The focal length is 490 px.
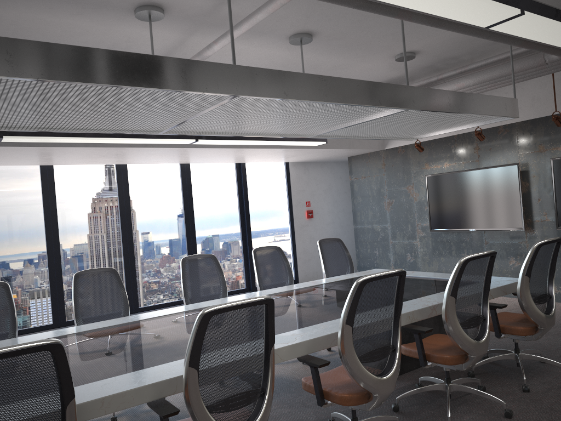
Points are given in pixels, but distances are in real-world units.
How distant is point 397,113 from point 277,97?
1464mm

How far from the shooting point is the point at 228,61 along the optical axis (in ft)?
18.6

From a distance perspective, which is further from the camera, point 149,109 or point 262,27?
point 262,27

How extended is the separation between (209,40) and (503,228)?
4.92 m

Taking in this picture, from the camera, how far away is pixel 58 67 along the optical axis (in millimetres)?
2450

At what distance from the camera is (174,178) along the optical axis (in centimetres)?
871

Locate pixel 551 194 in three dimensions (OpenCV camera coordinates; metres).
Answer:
(3.68, -0.21, 6.61)

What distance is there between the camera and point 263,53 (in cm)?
552

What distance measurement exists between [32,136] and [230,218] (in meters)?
4.91

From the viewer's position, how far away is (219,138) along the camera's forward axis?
5.86 metres

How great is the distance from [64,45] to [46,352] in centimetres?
154

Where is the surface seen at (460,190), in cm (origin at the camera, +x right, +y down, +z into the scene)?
(282, -31, 761)

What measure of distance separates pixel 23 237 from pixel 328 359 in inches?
199

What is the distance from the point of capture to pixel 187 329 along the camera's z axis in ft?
11.6

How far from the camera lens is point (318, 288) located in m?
4.88

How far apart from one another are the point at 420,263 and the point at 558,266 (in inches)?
91.8

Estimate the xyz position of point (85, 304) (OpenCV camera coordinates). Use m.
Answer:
(-1.73, 0.83, 4.31)

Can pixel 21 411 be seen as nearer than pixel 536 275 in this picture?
Yes

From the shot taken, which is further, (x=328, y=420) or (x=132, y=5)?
(x=132, y=5)

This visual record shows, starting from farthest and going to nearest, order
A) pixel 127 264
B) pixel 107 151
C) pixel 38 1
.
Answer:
pixel 127 264
pixel 107 151
pixel 38 1

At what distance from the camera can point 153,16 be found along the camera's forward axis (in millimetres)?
4163

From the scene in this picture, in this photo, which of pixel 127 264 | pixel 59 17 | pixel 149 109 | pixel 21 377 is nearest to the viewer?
pixel 21 377

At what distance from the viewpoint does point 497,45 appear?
19.5 ft
